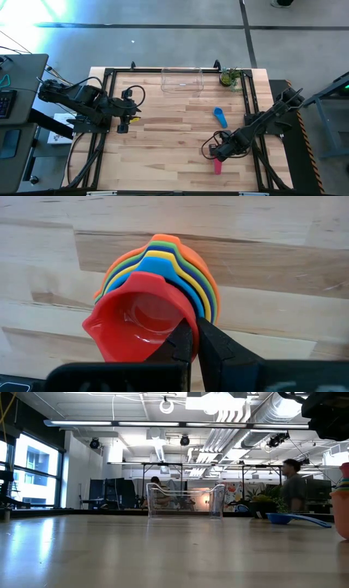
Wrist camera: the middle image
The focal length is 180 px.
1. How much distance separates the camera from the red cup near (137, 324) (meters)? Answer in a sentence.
The red cup near (137, 324) sits about 0.129 metres away.
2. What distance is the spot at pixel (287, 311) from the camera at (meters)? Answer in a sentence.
It's 0.178 metres away.
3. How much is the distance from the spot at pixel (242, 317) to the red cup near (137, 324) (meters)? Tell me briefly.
Estimated: 0.114 metres.
